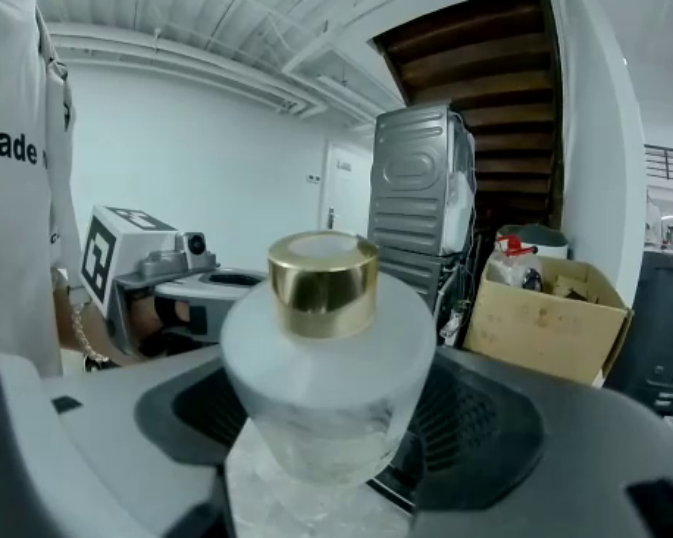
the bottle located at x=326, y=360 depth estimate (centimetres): 6
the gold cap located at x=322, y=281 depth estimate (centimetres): 5
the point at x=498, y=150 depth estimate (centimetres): 159
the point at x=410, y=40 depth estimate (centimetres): 108
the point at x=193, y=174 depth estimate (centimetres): 176
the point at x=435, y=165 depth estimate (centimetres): 103
